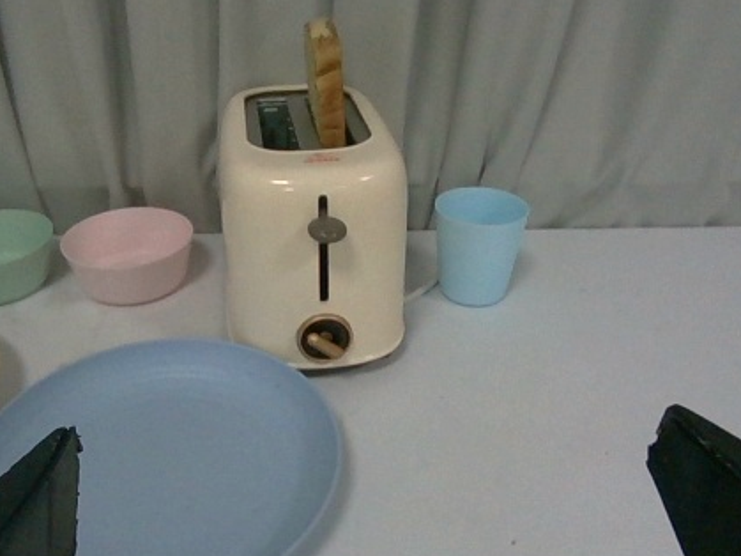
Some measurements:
[INFO] end effector to the light blue plate at (x=154, y=470) axial: 244 mm
[INFO] left-right and up-down from the tool axis to the light blue plate at (x=154, y=470): left by 88 mm, down by 257 mm
